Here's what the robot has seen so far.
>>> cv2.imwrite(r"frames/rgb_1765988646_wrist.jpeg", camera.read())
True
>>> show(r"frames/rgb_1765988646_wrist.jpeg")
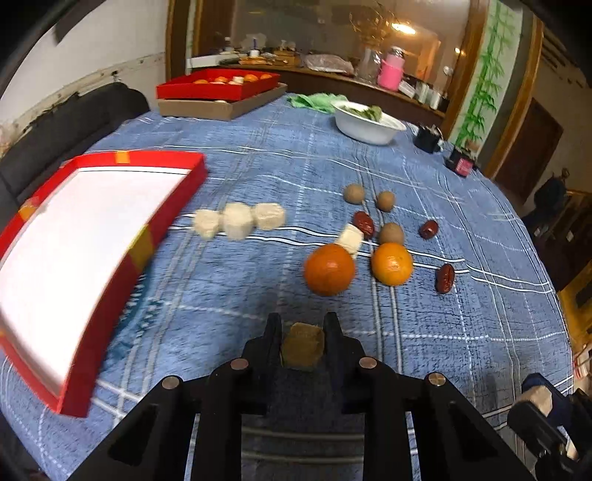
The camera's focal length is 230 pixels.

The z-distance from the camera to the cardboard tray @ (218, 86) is 333 millimetres.
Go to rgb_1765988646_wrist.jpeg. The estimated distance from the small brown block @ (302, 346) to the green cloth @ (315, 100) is 572 millimetres.
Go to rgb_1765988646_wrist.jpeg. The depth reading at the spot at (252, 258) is 168 millimetres.
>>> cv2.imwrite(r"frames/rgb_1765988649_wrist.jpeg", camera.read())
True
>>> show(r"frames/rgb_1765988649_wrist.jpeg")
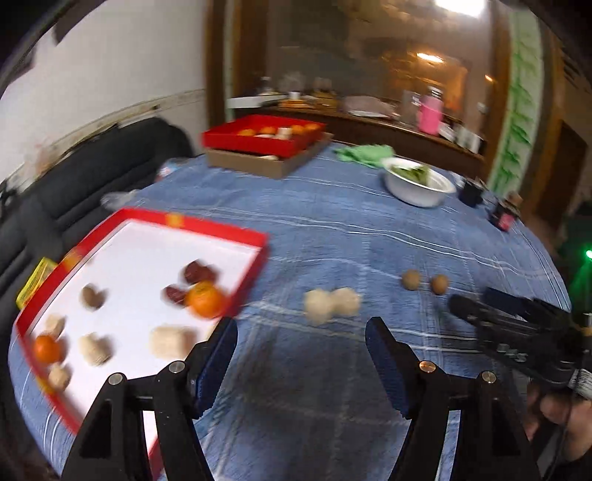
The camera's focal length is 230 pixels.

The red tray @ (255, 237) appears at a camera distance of 243 millimetres.
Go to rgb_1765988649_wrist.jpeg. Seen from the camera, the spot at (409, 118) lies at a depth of 660 millimetres.
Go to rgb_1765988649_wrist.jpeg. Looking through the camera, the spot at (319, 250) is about 265 millimetres away.
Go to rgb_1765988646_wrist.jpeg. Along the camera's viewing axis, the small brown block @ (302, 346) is 110 millimetres out.
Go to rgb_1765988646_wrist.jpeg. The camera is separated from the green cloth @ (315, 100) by 465 millimetres.
